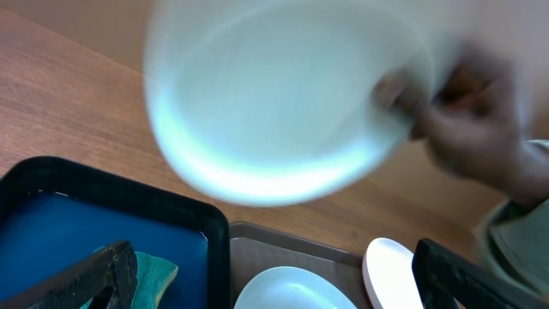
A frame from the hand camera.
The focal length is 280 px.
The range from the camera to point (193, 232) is 11.9 inches.
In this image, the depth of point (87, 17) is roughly 19.0 inches.
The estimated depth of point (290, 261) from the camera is 14.0 inches.
